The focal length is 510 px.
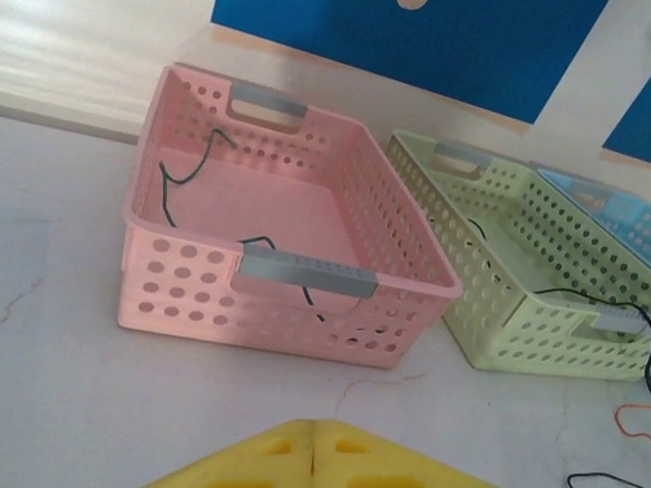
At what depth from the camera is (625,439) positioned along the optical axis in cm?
39.3

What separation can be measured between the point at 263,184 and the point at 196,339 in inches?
9.40

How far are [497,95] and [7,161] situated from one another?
0.523m

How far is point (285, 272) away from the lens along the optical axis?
0.901 feet

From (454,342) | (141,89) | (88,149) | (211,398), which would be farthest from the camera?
(141,89)

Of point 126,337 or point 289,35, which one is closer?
point 126,337

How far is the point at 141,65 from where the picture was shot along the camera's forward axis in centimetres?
49.7

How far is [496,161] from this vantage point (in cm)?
62.2

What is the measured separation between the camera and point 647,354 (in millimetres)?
436

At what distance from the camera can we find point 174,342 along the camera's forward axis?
0.308 metres

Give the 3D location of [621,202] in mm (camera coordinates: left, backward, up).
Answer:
(-406, -711, 56)

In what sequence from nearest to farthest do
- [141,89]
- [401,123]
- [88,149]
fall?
1. [88,149]
2. [141,89]
3. [401,123]

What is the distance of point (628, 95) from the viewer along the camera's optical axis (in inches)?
26.26

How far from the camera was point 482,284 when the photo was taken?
1.296 ft

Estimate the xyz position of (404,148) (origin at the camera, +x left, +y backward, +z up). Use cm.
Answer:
(-8.0, -52.6, 9.7)

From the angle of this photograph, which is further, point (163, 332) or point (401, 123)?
point (401, 123)

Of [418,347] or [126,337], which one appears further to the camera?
[418,347]

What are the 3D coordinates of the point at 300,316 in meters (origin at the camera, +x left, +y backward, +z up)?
(0.015, -0.310, -0.044)

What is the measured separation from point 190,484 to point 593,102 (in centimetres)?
72.6

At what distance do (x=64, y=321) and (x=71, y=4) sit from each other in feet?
1.038

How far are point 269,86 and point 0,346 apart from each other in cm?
37.6

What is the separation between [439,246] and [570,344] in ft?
0.456

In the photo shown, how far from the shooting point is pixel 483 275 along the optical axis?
394mm
